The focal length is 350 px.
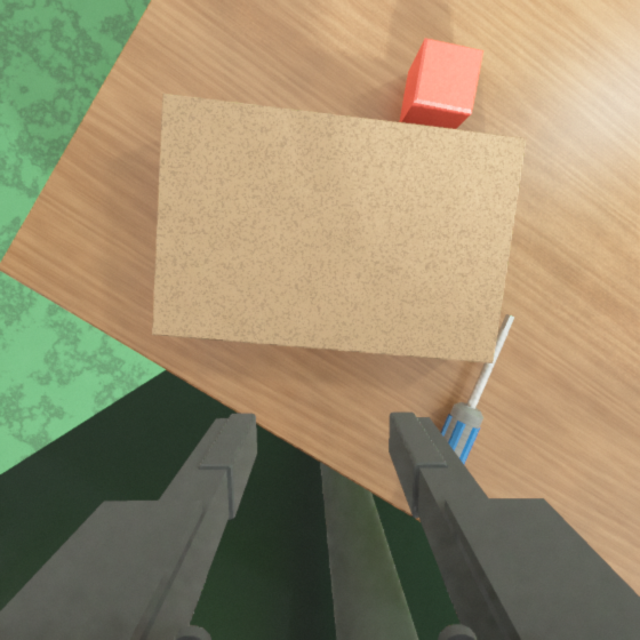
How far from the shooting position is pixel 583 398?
0.240 m

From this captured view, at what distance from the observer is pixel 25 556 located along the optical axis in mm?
344

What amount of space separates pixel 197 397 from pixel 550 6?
862 mm

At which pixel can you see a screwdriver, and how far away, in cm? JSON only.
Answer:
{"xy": [466, 415], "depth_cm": 21.8}

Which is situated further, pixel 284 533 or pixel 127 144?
pixel 284 533

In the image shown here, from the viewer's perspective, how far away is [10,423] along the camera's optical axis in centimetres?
111.5

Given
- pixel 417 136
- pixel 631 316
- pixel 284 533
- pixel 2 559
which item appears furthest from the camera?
pixel 284 533

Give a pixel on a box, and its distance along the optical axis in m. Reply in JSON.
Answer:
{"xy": [332, 231], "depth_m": 0.182}

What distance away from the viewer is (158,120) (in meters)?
0.208

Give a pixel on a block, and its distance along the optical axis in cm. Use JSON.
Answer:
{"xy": [441, 85], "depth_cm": 18.3}

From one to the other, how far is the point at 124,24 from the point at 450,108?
50.33 inches

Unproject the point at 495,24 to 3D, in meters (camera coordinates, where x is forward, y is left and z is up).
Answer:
(0.211, -0.107, 0.180)

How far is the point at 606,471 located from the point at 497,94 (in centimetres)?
26.7

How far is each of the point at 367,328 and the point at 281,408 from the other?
0.281 ft

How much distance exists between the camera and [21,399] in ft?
3.637

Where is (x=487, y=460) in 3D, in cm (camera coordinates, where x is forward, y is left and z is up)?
(24.2, -11.7, -9.8)

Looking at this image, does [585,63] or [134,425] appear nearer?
[585,63]

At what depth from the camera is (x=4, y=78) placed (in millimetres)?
1006

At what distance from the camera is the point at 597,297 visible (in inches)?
9.16

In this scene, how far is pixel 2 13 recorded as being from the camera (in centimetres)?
98.8
